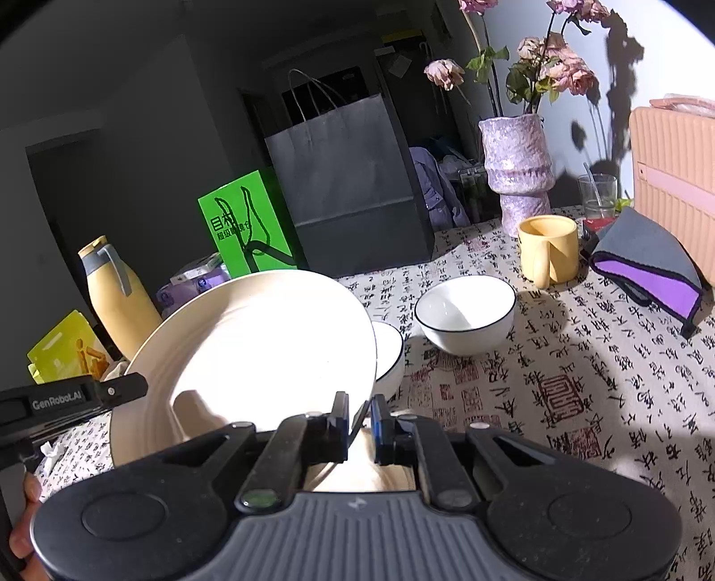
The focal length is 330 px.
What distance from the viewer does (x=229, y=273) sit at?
2.472 feet

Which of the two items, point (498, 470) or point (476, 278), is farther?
point (476, 278)

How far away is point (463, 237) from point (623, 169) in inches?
20.20

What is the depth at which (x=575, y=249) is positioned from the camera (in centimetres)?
40.7

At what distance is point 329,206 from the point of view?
63.0 centimetres

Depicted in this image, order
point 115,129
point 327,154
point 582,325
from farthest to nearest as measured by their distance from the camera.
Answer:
point 115,129, point 327,154, point 582,325

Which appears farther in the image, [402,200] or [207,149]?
[207,149]

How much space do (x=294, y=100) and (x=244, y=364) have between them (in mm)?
4963

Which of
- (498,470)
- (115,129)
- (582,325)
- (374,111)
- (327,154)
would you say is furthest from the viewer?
(115,129)

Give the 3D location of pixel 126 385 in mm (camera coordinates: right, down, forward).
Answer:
(-153, 41, 178)

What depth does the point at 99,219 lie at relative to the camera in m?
2.61

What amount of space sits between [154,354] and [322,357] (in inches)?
5.33

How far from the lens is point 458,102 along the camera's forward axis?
7.474 feet

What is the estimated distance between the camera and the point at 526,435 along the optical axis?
0.857ft

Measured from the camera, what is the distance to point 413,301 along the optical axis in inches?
20.89

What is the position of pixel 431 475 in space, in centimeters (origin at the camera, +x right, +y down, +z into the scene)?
(1.5, 3.2, 6.4)

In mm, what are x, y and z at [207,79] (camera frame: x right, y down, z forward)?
(-1431, -2309, 2275)

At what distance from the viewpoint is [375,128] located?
518mm

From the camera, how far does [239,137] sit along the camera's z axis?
283.3 centimetres

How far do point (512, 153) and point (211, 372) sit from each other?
59.4 cm

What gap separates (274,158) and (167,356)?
20.69 inches

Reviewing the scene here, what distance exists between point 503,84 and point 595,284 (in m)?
1.47

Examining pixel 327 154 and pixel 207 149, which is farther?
pixel 207 149
